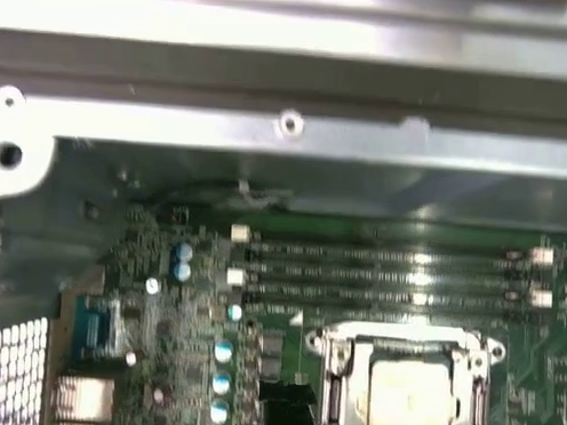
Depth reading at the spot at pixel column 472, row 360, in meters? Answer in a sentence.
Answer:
The estimated depth of the spot at pixel column 472, row 360 from the camera is 0.228 m.
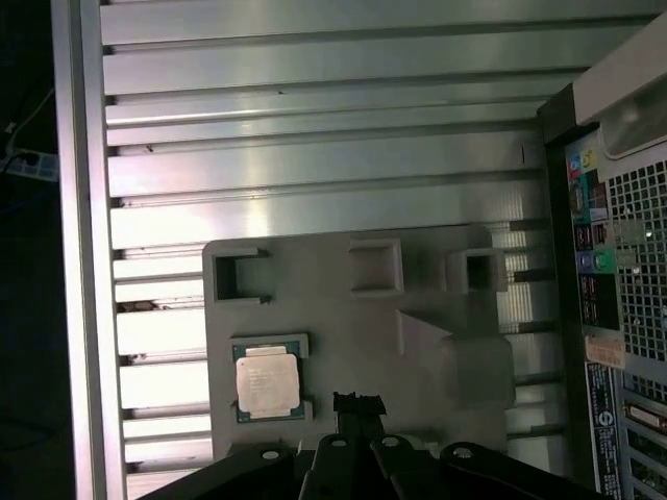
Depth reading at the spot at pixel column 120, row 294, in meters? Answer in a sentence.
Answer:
The estimated depth of the spot at pixel column 120, row 294 from the camera is 0.309 m.
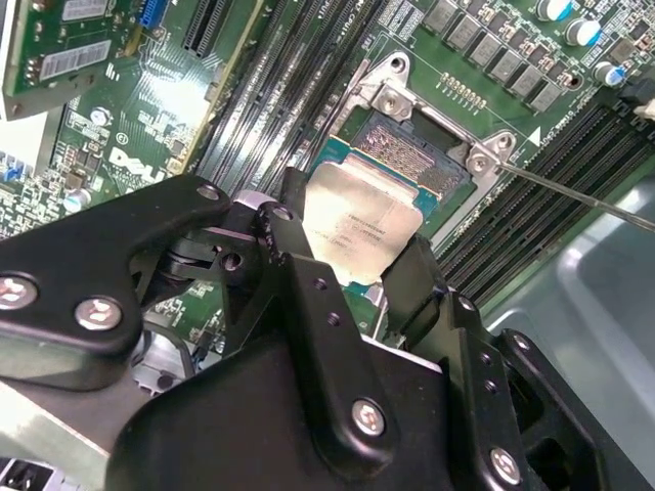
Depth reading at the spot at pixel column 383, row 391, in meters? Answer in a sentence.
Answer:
The estimated depth of the spot at pixel column 383, row 391 from the camera is 0.067 m.
